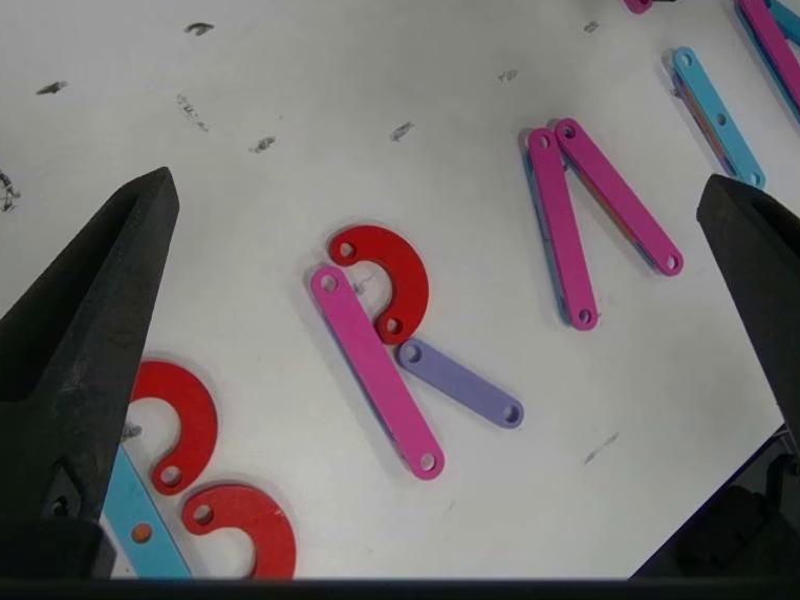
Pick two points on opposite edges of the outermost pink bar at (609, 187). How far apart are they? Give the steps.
Physical size ≈ 13.0 cm
Edge pixels: (557, 122), (678, 271)
Size in pixels = √((678 − 557)² + (271 − 122)²) = 192 px
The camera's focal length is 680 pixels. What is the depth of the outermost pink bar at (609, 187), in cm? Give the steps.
Depth = focal length × physical size / size in pixels = 680 × 13.0 / 192 = 46.0 cm
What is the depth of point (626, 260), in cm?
45.4
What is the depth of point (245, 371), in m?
0.360
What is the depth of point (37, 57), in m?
0.356
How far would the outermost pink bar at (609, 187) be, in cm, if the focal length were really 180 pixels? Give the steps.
Depth = focal length × physical size / size in pixels = 180 × 13.0 / 192 = 12.2 cm
